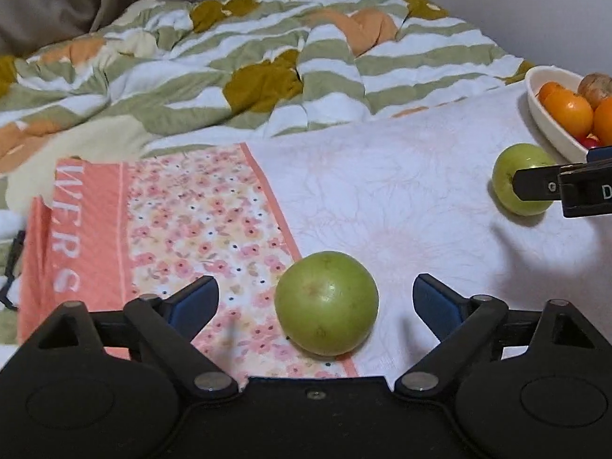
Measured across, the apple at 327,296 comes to 0.052 m.
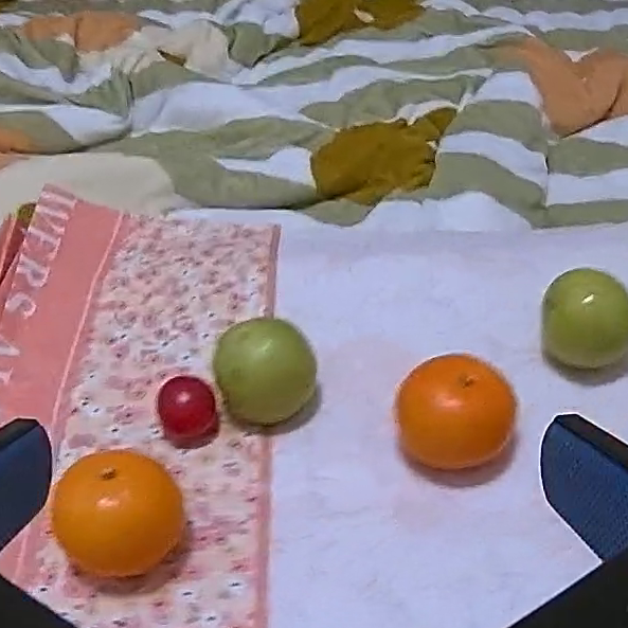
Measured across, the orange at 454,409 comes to 0.057 m.
